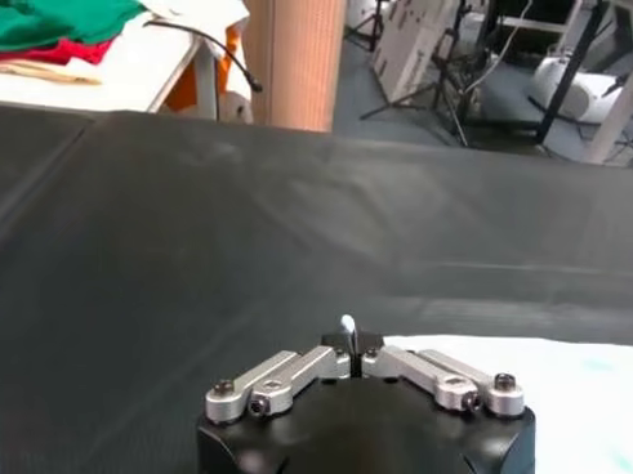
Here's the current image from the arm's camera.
Please report the distance between the lens and point column 124, row 381. Report lengths in m. Reply in plain English. 0.20 metres from the camera.
Point column 578, row 77 closer than 1 metre to the lens? True or false? false
Check whether point column 518, row 317 lies at a greater depth than point column 393, row 75. True or false? false
Where along the depth axis is point column 480, row 135, counting from the camera? Report lengths in m. Reply in plain English. Close to 2.22 metres.
How far into the scene is point column 444, row 53, counting from the camera? Report lengths in m. Reply in plain English. Estimated at 2.01 metres.
Would you say point column 542, row 107 sits under 4 metres away from the camera? True or false? true
